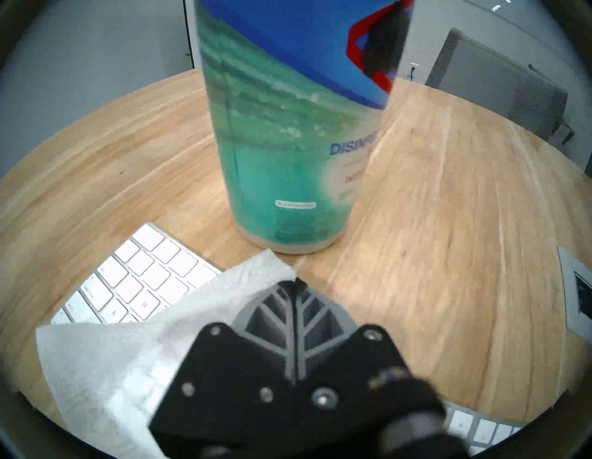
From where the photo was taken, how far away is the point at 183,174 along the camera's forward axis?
24.0cm

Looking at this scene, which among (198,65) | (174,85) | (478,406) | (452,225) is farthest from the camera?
(198,65)

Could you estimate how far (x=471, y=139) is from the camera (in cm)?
35.0

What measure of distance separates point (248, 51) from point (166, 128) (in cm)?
29.3

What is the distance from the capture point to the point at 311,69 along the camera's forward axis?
78 mm

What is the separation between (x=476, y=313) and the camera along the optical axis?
0.499ft

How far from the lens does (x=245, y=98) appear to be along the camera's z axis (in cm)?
9.2

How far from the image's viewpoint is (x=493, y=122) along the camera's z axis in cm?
43.3

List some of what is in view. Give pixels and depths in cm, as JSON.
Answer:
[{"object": "wipe", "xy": [112, 352], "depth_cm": 11.7}]

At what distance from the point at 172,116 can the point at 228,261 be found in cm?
29.0

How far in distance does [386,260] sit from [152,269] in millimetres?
181

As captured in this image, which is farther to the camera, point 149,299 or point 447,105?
point 447,105

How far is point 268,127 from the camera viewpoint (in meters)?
0.099

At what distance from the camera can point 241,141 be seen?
0.361 feet

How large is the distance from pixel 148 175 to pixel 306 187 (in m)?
0.205

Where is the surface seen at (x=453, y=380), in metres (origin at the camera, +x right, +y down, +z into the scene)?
(0.106, 0.103, 0.122)

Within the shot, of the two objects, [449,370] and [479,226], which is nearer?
[449,370]

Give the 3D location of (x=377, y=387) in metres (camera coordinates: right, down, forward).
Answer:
(0.020, 0.039, 0.048)
